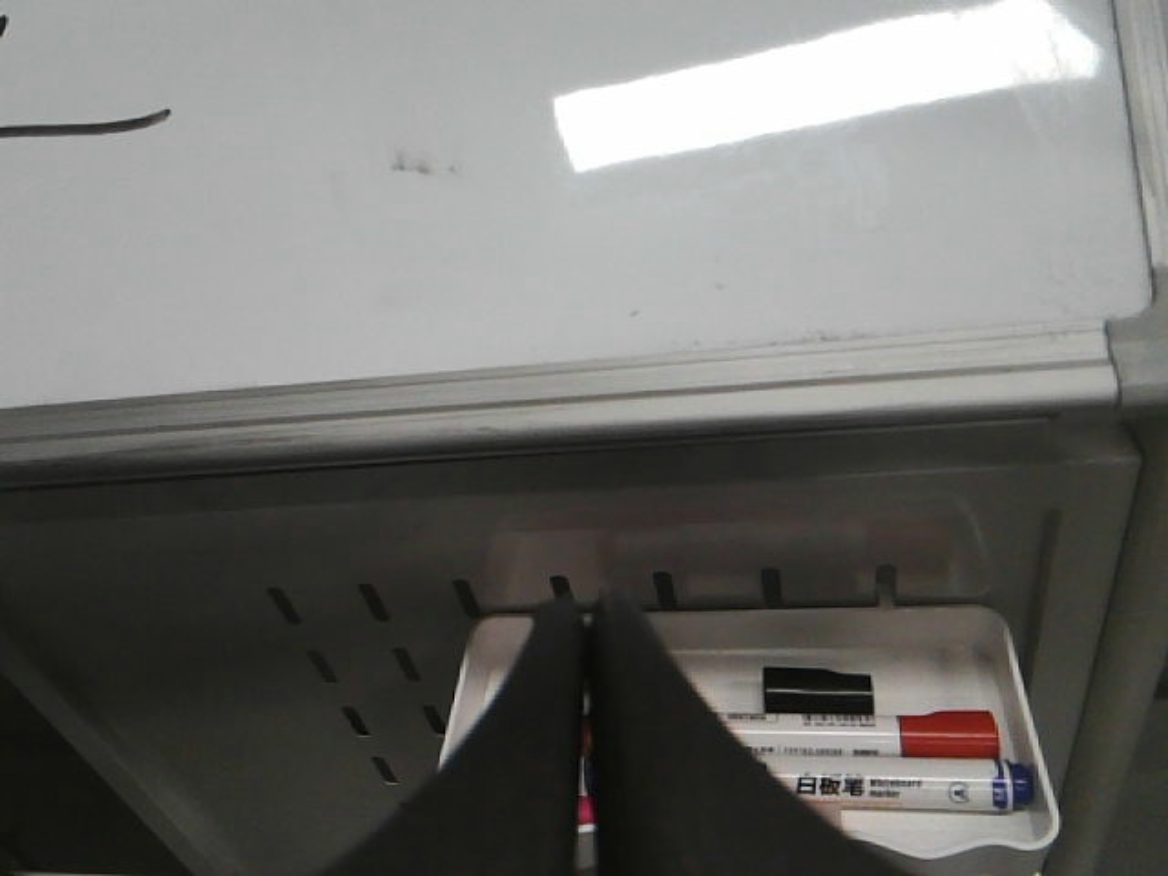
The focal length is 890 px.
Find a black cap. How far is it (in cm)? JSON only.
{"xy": [816, 692], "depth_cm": 32.1}
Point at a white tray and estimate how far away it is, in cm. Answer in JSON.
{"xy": [732, 628], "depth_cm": 34.4}
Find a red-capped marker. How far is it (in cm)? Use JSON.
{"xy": [913, 732], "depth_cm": 30.4}
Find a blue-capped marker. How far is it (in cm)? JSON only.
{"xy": [913, 789], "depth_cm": 29.2}
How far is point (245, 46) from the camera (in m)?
0.260
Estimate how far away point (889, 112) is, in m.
0.219
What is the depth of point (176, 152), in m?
0.261
